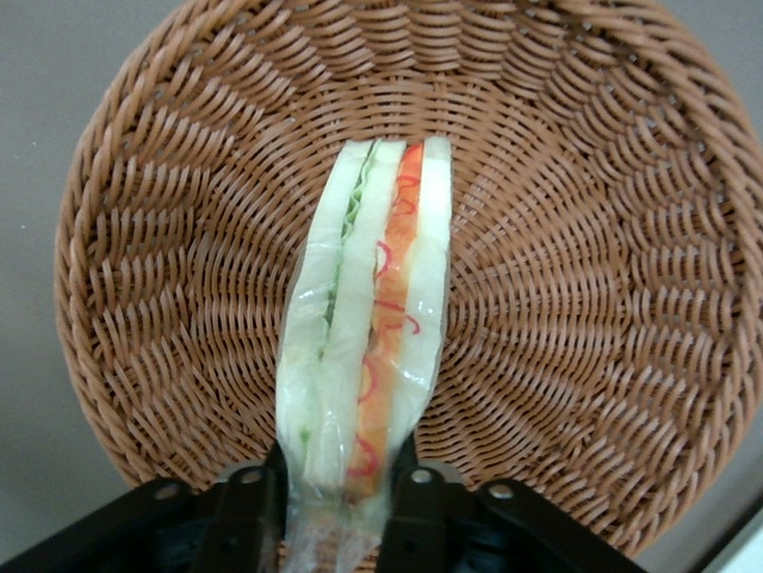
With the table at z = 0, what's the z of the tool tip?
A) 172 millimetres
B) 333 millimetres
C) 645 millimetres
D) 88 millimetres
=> D)
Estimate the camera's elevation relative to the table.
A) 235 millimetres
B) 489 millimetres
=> A)
